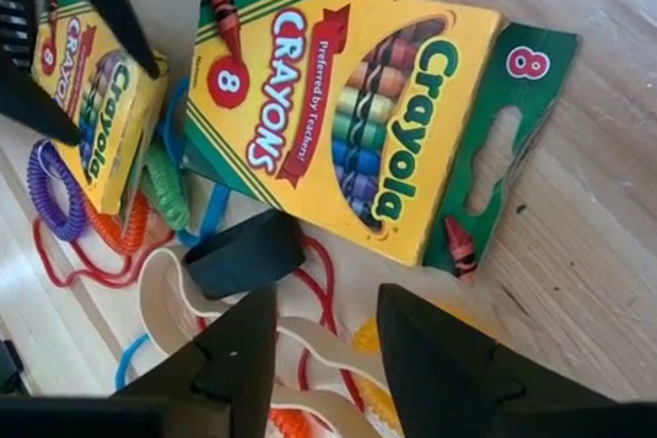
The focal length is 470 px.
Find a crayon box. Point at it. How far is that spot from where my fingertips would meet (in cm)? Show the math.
Where the fingertips would meet: pixel (329, 301), depth ≈ 10.9 cm
Crayon box: pixel (338, 124), depth ≈ 14.0 cm
Ahead = object depth - fingertip depth = 14.0 - 10.9 = 3.1 cm
Right of the fingertips ≈ 0.6 cm
Down from the fingertips ≈ -4.7 cm
Distance = sqrt(ahead^2 + right^2 + down^2) = sqrt(3.1^2 + 0.6^2 + (-4.7)^2) = 5.7 cm
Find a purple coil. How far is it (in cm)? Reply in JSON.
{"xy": [65, 224], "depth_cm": 25.7}
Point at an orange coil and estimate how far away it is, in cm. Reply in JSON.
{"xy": [293, 431], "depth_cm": 18.5}
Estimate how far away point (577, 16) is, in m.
0.11
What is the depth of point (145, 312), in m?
0.22
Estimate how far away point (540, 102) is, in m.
0.12
